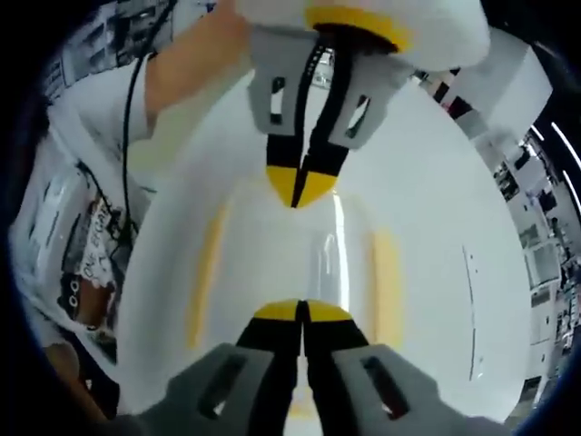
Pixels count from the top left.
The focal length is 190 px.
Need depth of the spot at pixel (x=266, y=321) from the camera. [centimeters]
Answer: 8 centimeters
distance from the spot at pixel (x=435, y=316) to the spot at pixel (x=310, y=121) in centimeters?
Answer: 42 centimeters
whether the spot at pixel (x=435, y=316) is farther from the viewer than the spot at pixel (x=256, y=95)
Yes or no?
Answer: yes
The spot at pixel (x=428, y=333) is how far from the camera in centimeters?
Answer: 18 centimeters
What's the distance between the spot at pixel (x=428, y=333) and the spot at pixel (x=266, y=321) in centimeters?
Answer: 25 centimeters
